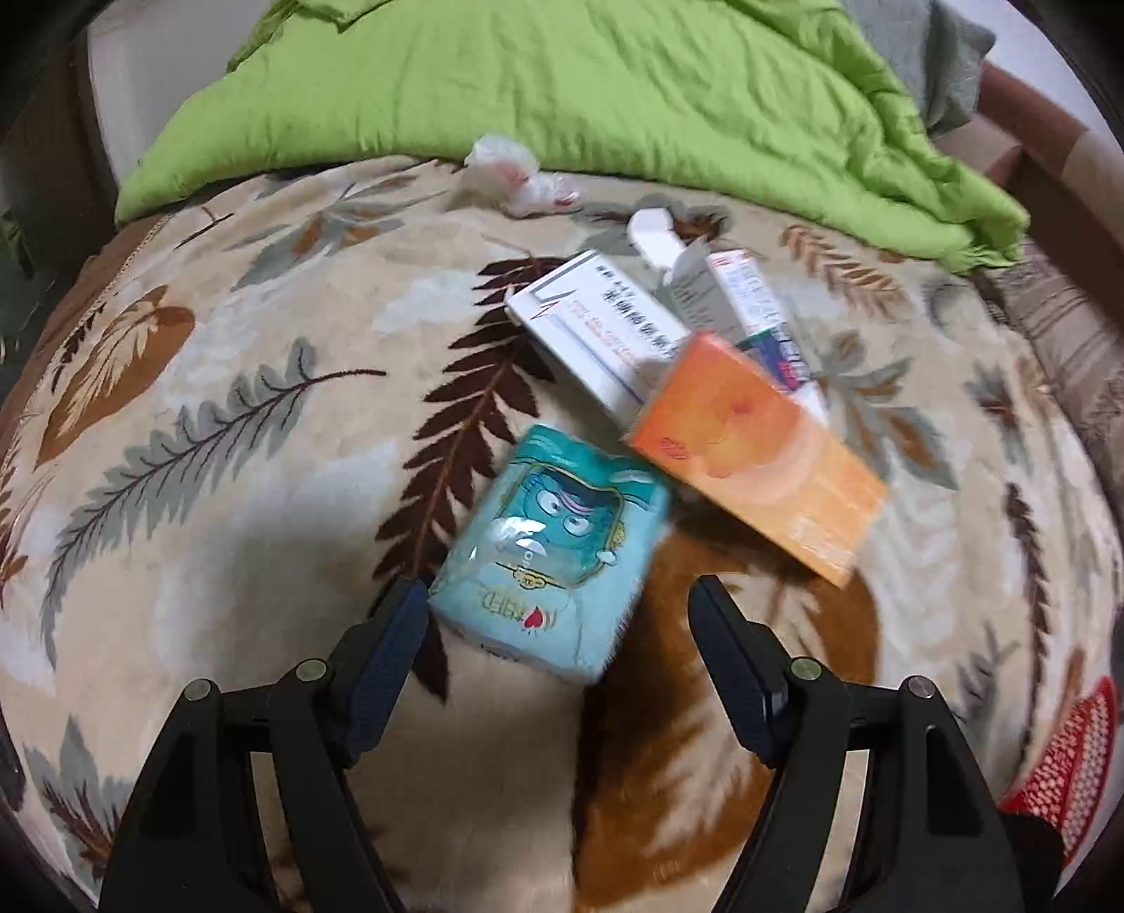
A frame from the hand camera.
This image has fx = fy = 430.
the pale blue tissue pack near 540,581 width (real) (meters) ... 0.05
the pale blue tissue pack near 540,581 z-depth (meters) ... 0.12
